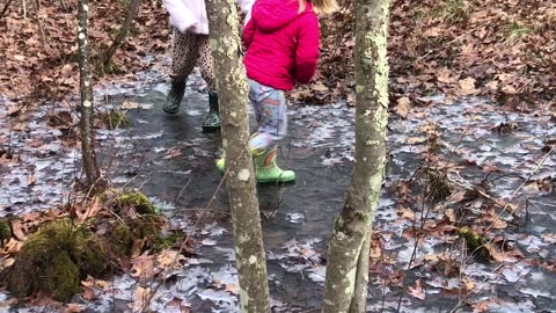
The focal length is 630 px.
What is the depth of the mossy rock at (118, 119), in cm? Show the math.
Endpoints: (104, 118), (129, 118)
Actual span ≈ 26.3 cm
Span in the image = 129 − 104 = 25 px
Depth = focal length × actual span / span in the image = 630 × 26.3 / 25 = 662.8 cm
